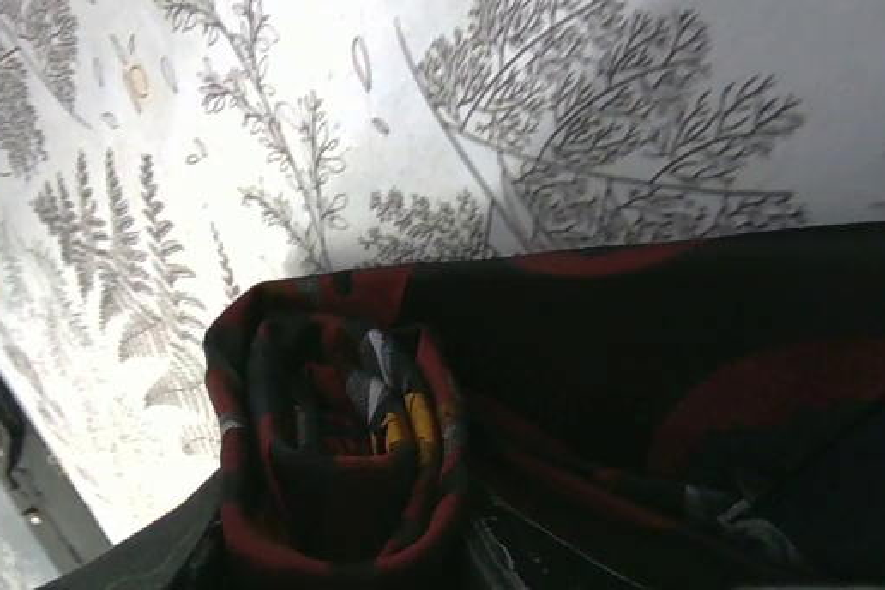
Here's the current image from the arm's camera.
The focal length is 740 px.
I need to move sideways to line up with the fabric at (156, 126), and the move is 1.9 in to the left.
The fingertips would draw even with the fabric at (156, 126) after a forward move of 3.3 in.
